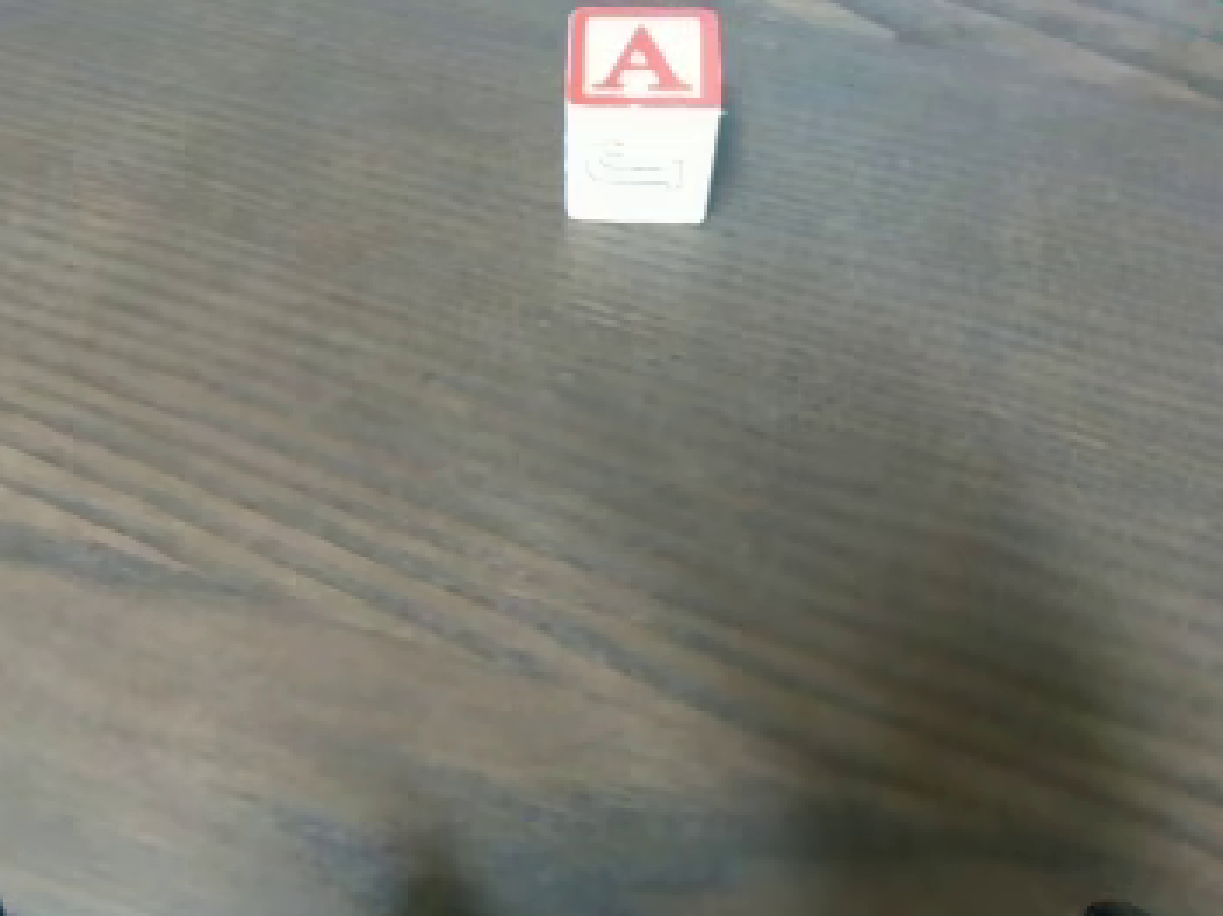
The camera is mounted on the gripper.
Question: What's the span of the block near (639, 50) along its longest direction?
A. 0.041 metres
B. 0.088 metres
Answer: A

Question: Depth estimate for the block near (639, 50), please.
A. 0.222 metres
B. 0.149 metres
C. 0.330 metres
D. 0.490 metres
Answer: A

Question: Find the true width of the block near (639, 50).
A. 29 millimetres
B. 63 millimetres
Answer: A

